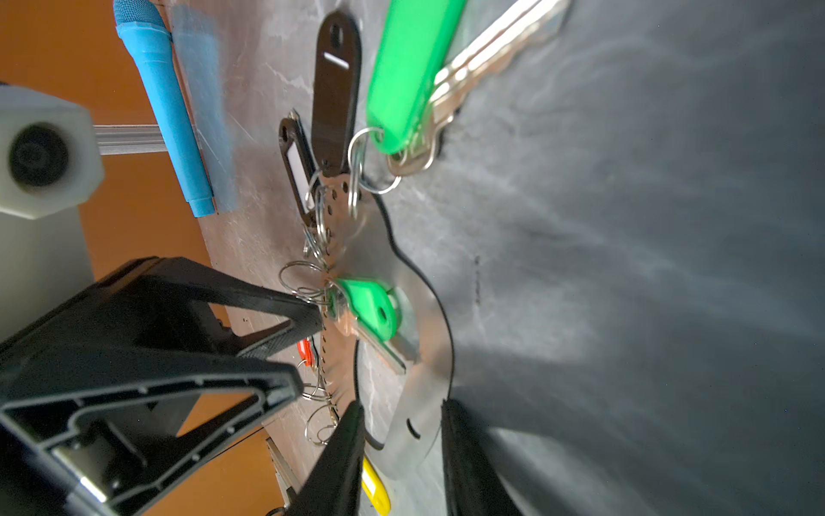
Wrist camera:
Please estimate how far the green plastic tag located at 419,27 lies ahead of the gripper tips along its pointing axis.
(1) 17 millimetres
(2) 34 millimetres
(1)
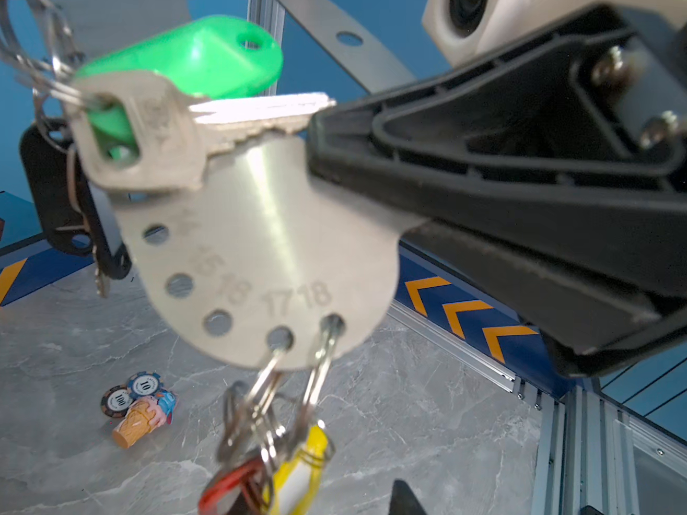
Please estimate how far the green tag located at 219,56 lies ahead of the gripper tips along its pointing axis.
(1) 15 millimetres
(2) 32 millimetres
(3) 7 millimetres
(2)
